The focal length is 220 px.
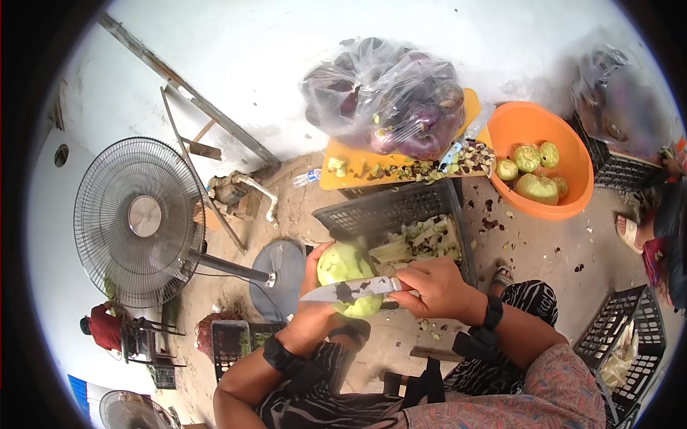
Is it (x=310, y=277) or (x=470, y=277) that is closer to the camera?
(x=310, y=277)

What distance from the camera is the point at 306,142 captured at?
3.940 feet

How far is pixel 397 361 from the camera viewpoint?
682 mm

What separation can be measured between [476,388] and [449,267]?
0.888 ft

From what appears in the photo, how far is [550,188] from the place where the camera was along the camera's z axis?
554mm

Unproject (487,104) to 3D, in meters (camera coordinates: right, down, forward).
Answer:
(0.427, -0.421, 0.578)

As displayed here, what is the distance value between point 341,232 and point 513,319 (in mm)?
708

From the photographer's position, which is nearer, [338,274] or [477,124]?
[338,274]

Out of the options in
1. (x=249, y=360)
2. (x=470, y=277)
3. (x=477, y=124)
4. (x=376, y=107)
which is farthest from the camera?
(x=477, y=124)

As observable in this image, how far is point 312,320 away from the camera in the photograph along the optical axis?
0.803ft

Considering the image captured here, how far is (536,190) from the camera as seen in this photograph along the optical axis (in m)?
0.58

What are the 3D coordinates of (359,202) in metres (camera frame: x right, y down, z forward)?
(-0.011, -0.079, 0.700)

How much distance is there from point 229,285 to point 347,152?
3.821 feet

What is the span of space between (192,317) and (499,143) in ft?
7.60

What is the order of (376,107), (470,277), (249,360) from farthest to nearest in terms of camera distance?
(470,277) > (376,107) > (249,360)

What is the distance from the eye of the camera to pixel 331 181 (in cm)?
73.8

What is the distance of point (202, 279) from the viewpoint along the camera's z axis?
1.40 m

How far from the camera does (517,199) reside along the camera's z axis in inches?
22.82

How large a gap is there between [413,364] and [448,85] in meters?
0.87

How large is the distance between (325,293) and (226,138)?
129.8cm

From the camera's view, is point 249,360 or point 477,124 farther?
point 477,124

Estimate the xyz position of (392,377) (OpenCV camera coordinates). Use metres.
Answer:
(0.072, 0.362, 0.437)

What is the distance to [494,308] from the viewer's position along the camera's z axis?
0.818 ft
